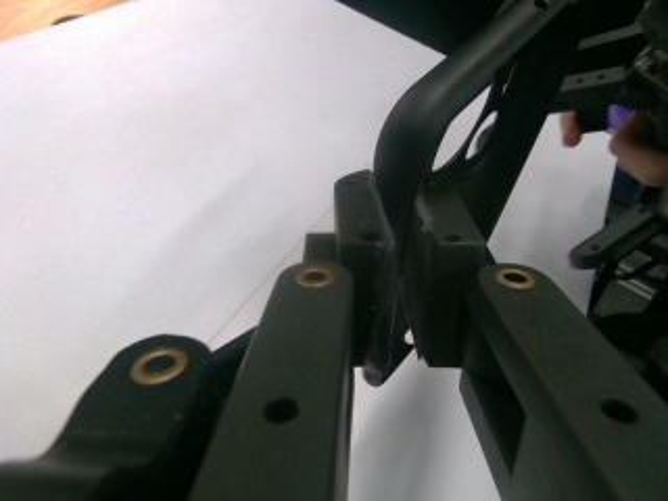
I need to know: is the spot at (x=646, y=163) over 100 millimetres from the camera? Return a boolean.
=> true
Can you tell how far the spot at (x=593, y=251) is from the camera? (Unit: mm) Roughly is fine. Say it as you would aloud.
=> two hundred six millimetres
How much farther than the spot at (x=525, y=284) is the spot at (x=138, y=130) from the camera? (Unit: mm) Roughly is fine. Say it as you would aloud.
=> two hundred seventy-one millimetres
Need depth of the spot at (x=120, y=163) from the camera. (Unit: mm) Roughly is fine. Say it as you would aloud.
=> three hundred twenty-four millimetres
